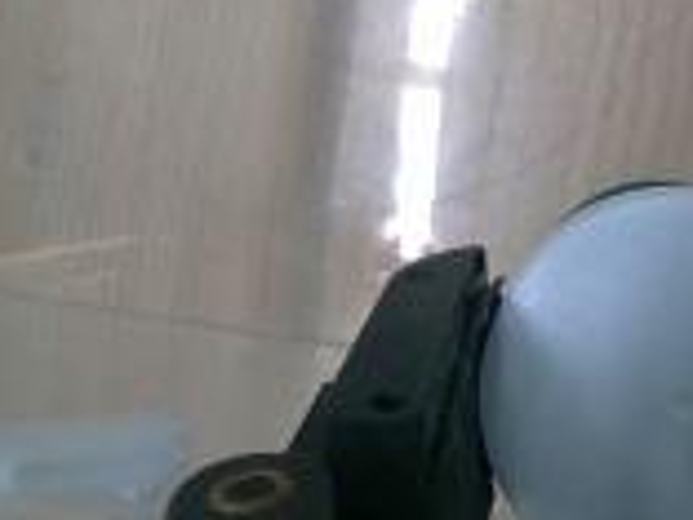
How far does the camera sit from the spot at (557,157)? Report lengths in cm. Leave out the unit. 17.8
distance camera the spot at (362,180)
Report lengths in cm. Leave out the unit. 18.6
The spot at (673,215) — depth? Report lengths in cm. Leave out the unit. 8.6
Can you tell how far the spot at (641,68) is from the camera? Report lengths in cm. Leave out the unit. 17.3
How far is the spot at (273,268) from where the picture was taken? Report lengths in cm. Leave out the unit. 19.1
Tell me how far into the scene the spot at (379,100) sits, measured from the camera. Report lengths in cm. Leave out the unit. 18.4
